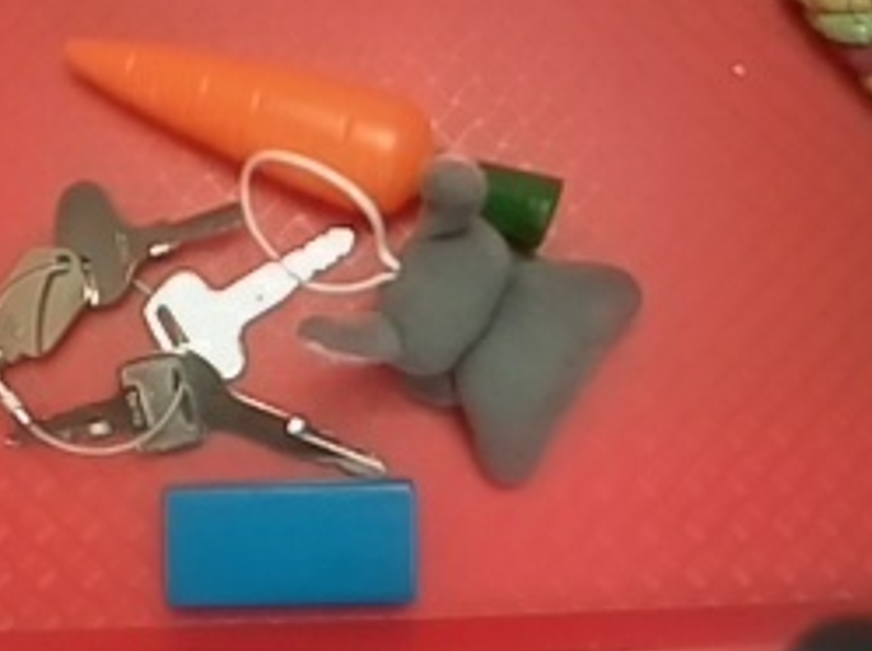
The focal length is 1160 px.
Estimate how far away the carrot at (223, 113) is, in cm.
31.5
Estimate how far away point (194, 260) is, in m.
0.312
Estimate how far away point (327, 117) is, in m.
0.304
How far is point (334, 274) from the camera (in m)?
0.311
